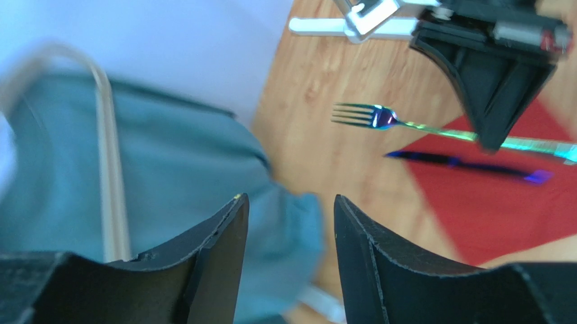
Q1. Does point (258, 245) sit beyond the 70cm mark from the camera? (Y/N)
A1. N

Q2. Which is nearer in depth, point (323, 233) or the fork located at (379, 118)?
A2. The fork located at (379, 118)

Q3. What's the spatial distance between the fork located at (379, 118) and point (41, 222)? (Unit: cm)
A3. 41.1cm

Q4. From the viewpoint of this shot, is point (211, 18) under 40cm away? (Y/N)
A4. N

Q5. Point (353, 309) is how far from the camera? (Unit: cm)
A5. 10.0cm

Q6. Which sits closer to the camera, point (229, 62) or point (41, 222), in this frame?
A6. Point (41, 222)

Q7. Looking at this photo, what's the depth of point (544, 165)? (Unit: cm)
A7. 37.6cm

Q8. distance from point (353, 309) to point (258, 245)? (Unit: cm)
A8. 37.4cm

